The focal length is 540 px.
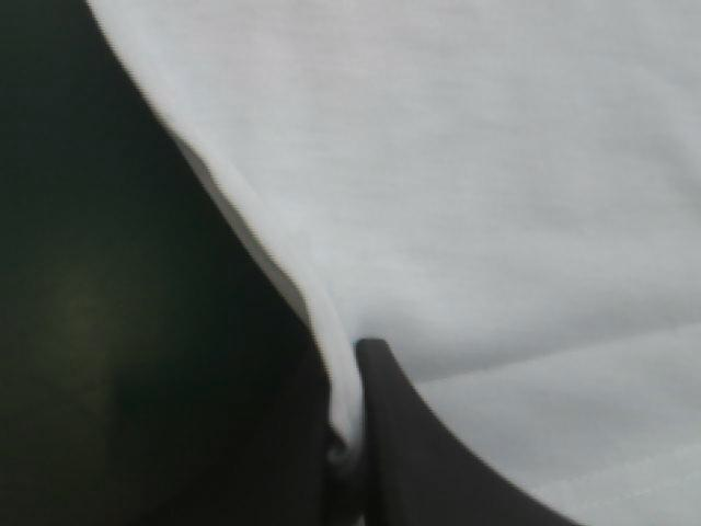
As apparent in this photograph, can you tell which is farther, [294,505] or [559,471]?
[559,471]

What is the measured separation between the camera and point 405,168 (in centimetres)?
12.7

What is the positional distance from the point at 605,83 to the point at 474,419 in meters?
0.09

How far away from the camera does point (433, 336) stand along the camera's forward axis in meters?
0.12

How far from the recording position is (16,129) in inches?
4.74

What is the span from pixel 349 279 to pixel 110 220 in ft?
0.18

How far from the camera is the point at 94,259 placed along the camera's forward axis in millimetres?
122

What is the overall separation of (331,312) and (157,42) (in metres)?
0.07

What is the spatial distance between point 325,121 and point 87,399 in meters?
0.08

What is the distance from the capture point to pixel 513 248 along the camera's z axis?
0.420 feet

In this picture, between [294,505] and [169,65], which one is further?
[169,65]

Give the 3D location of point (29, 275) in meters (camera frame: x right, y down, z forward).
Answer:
(-0.070, 0.009, 0.121)

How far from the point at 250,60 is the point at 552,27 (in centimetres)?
7.2

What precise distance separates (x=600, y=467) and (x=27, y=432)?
0.13 metres

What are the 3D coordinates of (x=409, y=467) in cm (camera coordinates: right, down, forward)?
(0.8, 3.0, 7.1)

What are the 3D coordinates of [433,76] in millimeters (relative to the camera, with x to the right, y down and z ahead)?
(21, -38, 128)

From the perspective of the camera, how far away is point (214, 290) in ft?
0.41

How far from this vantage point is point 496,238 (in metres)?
0.13

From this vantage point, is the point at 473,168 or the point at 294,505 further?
the point at 473,168

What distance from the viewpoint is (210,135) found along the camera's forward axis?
0.402ft

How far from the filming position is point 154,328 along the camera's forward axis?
124 millimetres
